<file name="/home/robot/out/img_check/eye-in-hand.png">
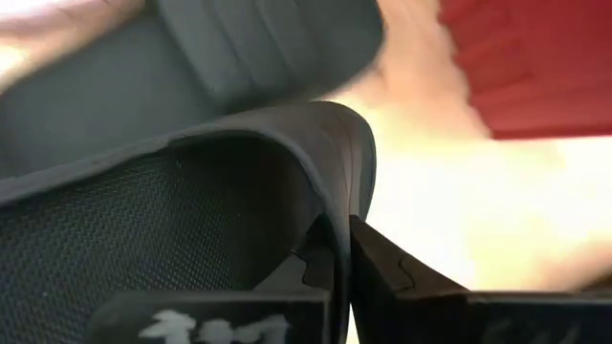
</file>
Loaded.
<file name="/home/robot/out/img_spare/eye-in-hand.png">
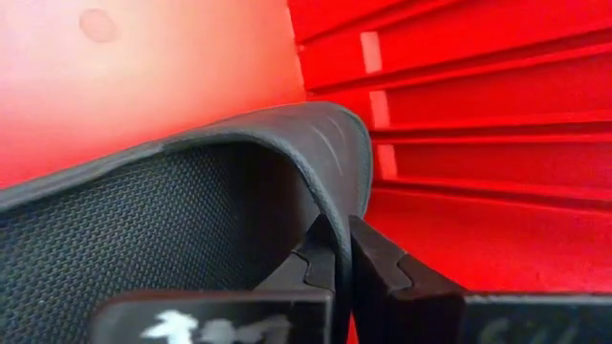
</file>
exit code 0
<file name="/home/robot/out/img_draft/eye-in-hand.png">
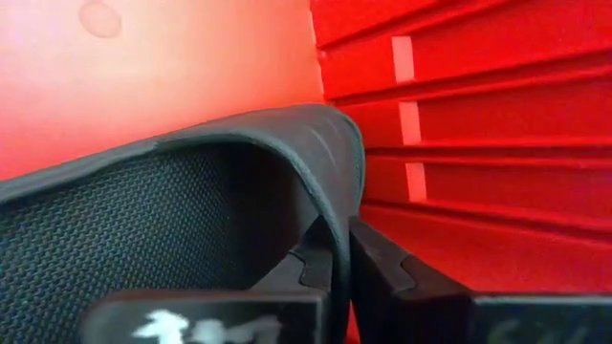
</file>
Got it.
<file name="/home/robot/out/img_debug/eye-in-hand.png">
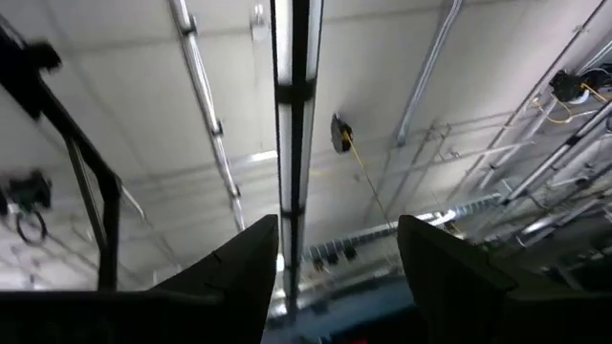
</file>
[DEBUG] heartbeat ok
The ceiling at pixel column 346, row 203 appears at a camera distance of 409.4 centimeters.
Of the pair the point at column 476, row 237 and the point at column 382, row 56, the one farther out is the point at column 476, row 237.
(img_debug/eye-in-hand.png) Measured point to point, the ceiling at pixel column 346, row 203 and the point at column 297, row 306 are 187.1 centimeters apart.
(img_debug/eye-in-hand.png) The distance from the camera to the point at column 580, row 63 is 330.6 centimeters.
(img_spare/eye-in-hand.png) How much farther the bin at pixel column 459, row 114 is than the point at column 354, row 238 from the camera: 4.9 centimeters.
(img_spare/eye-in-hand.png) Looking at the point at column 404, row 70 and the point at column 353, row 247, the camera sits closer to the point at column 353, row 247.
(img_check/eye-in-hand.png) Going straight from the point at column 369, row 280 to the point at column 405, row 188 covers 16.6 centimeters.
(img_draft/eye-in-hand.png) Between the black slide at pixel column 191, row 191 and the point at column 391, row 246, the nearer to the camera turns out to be the point at column 391, row 246.
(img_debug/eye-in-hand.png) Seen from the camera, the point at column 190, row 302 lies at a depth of 4.5 centimeters.
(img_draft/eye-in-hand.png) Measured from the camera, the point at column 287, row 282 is 6.1 centimeters away.
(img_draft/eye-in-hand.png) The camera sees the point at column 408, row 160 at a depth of 14.7 centimeters.
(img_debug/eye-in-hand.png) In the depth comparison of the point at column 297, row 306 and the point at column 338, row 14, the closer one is the point at column 338, row 14.
